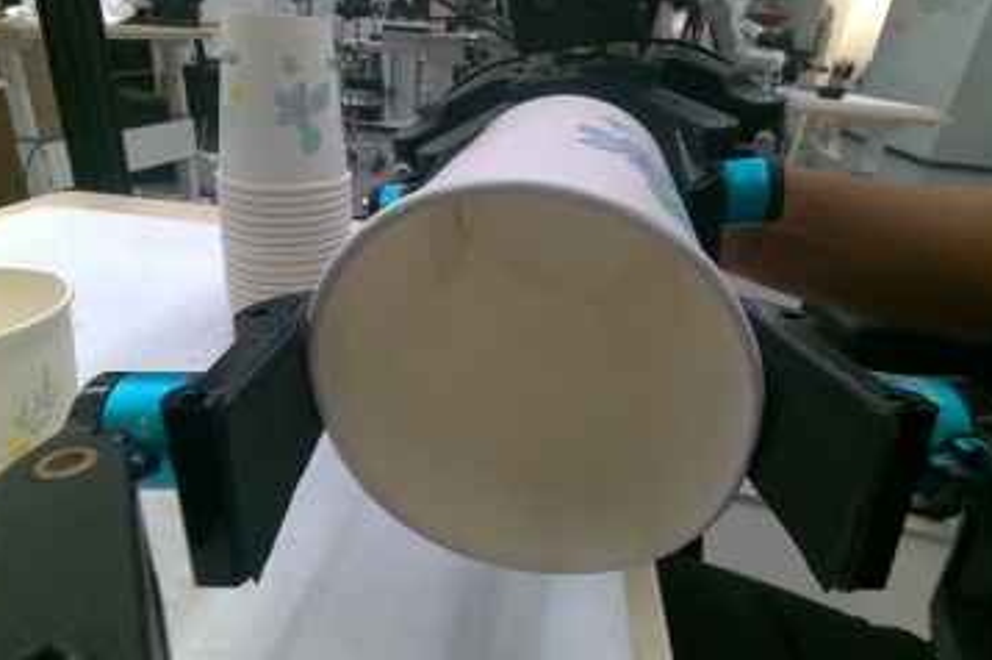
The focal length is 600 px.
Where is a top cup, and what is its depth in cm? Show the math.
Location: (281, 148)
Opposite edges: (223, 98), (339, 98)
Apparent span = 339 - 223 = 116 px
Physical span ≈ 5.7 cm
Distance = focal length * physical span / apparent span = 600 * 5.7 / 116 = 29.5 cm
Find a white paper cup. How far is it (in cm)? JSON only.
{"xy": [533, 361], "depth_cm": 12.5}
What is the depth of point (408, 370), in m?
0.110
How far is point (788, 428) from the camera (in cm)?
8.2
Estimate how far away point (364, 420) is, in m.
0.100
